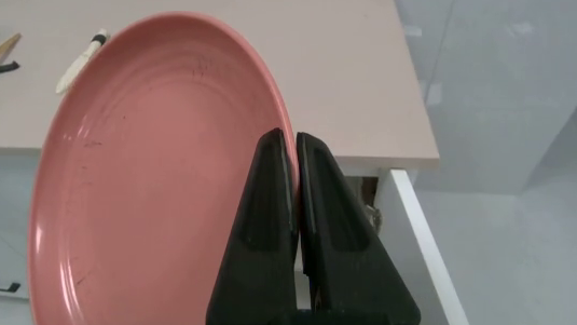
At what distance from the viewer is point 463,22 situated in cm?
88.3

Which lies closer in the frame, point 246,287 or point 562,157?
point 246,287

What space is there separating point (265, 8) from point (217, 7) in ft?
0.34

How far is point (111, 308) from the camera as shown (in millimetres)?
171

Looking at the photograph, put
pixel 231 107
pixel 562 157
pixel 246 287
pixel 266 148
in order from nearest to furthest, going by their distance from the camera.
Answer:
pixel 246 287 < pixel 266 148 < pixel 231 107 < pixel 562 157

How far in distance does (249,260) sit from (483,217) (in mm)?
1302

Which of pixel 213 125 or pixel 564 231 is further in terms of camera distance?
pixel 564 231

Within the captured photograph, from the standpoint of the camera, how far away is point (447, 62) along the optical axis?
96.1 cm

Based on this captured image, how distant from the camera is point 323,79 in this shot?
1.819 ft

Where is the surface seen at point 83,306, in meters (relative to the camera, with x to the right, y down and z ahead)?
(-0.104, 0.073, 0.175)

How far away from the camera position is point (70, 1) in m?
0.81

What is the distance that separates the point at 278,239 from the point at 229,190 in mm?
69

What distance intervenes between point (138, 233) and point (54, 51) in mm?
658

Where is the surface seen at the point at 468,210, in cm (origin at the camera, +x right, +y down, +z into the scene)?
(59.1, 15.6, 122.4)

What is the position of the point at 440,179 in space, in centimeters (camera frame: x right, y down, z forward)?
(52.2, 5.8, 127.4)

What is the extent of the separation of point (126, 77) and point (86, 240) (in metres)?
0.09

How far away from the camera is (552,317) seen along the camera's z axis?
3.327 ft

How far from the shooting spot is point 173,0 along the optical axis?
30.93 inches

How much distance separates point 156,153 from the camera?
176 mm

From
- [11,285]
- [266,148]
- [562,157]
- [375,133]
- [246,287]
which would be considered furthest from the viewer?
[562,157]

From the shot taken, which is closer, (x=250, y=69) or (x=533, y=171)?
(x=250, y=69)

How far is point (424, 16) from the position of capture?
878 millimetres

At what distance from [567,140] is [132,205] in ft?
5.36
